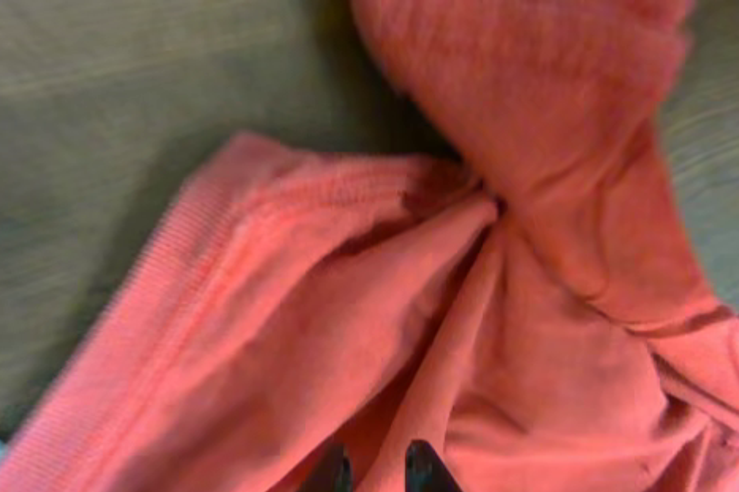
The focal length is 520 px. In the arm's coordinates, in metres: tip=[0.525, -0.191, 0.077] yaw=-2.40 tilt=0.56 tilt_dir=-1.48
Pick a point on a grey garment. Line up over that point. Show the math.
Grey garment: at (59, 103)
Going straight down, the gripper lands at: (303, 393)
Error right in the picture ≈ -0.067 m
Error up in the picture ≈ 0.085 m
Picture right, in the arm's axes = (cos(yaw), sin(yaw)) = (cos(-2.40), sin(-2.40)) = (-0.737, -0.675)
Picture up, in the arm's axes = (-sin(yaw), cos(yaw)) = (0.675, -0.737)
Move = error right * picture right + error up * picture up = -0.067 * (-0.737, -0.675) + 0.085 * (0.675, -0.737) = (0.107, -0.017) m
Goal = tip + move = (0.525, -0.191) + (0.107, -0.017) = (0.632, -0.208) m
Distance to move = sqrt(0.107^2 + (-0.017)^2) = 0.108 m
Lined up to begin with (within 0.02 m)? 0.108 >= 0.02, so no
